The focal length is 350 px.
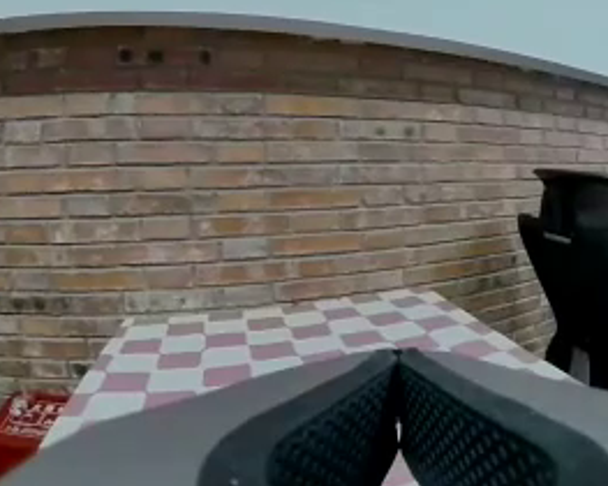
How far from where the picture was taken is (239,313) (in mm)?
893

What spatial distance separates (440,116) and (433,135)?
6.0 cm

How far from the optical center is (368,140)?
87.6 centimetres

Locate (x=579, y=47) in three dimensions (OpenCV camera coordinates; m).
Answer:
(0.871, -0.620, 0.782)

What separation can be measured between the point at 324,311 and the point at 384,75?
2.089 ft

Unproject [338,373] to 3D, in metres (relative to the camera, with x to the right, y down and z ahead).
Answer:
(0.009, 0.040, 0.105)

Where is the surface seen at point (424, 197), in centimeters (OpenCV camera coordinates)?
(33.4, -12.2, 93.3)

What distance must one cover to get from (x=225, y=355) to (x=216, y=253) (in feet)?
0.88

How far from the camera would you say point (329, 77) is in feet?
2.71

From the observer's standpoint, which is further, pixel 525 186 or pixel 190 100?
pixel 525 186

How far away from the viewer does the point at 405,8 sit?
2.262ft

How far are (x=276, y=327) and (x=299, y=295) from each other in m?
0.14

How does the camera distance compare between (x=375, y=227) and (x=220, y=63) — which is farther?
(x=375, y=227)

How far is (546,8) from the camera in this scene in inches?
29.05

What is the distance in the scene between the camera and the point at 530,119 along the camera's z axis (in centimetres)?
93.6

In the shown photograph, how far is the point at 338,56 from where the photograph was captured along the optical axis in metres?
0.82

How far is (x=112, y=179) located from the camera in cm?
80.9

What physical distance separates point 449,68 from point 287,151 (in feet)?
1.74

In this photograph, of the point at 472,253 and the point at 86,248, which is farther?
the point at 472,253

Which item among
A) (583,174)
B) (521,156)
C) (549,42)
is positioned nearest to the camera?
(583,174)

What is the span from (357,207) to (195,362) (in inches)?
20.66

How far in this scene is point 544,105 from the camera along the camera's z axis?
934 mm

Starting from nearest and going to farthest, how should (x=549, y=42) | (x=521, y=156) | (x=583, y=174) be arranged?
(x=583, y=174), (x=549, y=42), (x=521, y=156)
